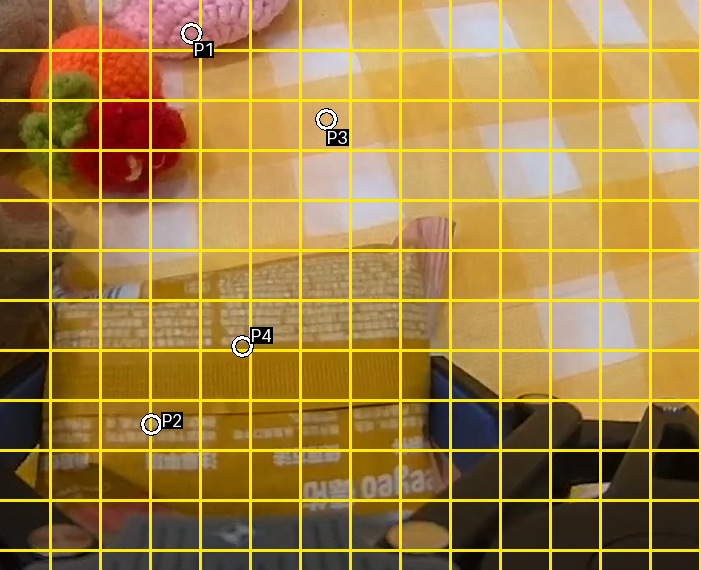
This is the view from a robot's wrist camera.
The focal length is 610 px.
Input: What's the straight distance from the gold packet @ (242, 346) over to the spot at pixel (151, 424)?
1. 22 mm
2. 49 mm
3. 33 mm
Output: 1
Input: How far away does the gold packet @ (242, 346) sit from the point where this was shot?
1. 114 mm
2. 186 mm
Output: 1
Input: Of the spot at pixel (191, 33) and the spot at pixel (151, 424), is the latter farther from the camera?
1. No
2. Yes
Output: 1
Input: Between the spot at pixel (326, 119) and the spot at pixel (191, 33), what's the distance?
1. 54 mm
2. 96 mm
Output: 1
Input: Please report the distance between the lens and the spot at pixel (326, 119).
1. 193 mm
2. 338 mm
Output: 1
